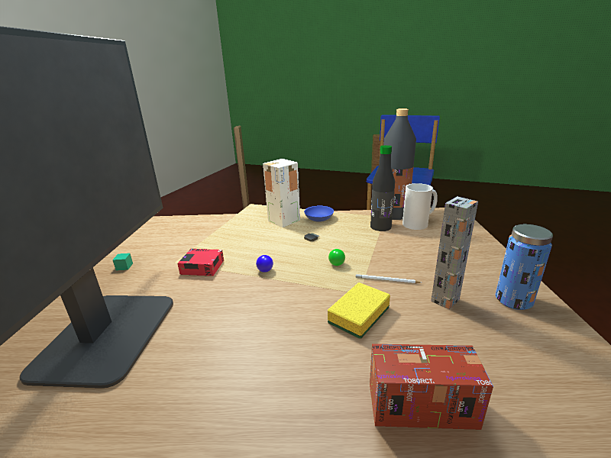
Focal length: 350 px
Check whether the distance from the camera to the box at [282, 191] is below 580 millimeters. Answer yes or no.

no

Check whether the distance from the camera to the bowl at [318, 213] is below 500 millimeters. Answer yes or no.

no

Check whether the distance from the camera to the spot at [299, 307] is below 1400 millimeters. Answer yes or no.

yes

Check whether the distance from the camera to the spot at [257, 243] is below 600 millimeters. Answer yes or no.

no

Check whether the distance from the camera to the spot at [402, 394] is below 800 millimeters. Answer yes or no.

yes

Check whether the distance from the camera to the mug at [418, 205] is below 2000 millimeters. Answer yes or no.

yes

What's the distance from my viewpoint to the spot at [64, 47]? Measure in mm.

518 millimeters

